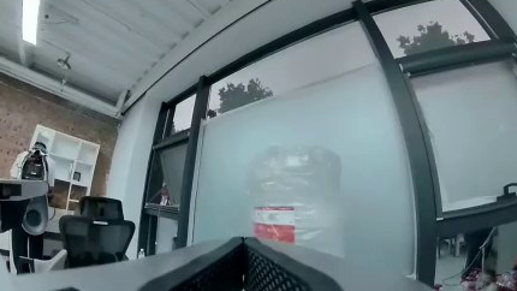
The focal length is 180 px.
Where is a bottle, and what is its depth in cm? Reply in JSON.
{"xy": [295, 192], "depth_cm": 40.8}
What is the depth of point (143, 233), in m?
1.972
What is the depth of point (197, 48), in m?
1.675
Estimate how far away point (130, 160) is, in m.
2.037
